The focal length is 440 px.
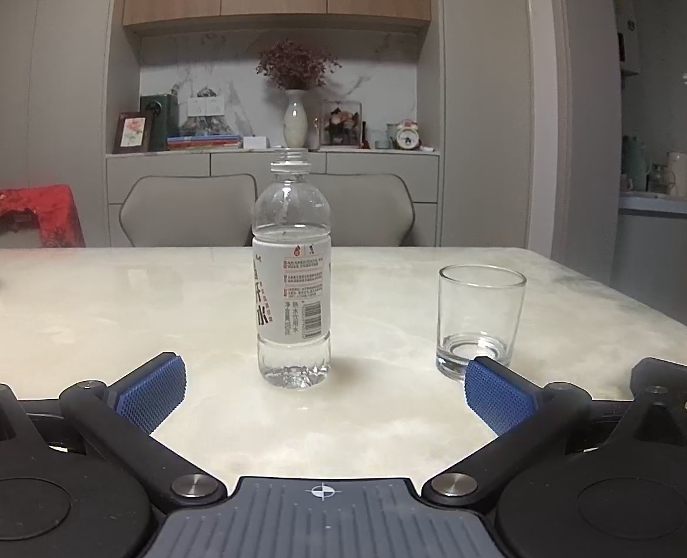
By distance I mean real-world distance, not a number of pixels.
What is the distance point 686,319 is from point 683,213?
59.0 centimetres

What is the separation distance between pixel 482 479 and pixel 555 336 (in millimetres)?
442

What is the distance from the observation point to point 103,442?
7.4 cm

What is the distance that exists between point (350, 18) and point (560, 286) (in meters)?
1.476

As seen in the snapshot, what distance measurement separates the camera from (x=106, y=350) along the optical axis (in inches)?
15.65

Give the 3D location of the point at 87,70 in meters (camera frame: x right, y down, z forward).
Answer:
(-1.002, -0.812, 1.379)

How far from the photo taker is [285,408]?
32.5 centimetres

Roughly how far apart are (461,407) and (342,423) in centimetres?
9.5

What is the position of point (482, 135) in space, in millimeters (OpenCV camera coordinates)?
(552, -557, 1612)

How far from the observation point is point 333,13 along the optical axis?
60.47 inches

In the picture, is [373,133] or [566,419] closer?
[566,419]

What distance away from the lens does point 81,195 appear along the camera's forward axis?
4.943ft

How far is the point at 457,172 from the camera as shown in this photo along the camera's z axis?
1.641 m

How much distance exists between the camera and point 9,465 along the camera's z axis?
0.187 feet

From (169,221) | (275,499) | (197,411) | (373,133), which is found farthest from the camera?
(373,133)

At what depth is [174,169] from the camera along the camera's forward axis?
1531mm

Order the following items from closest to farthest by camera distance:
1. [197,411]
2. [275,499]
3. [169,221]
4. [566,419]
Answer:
[275,499]
[566,419]
[197,411]
[169,221]

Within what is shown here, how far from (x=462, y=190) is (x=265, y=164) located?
762 mm

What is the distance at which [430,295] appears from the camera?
1.994 ft

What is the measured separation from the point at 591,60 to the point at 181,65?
5.694 feet

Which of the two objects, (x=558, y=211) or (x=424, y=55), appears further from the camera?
(x=424, y=55)

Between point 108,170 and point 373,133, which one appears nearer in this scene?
point 108,170

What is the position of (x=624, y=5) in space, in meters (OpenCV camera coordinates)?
(1.535, -1.434, 1.662)
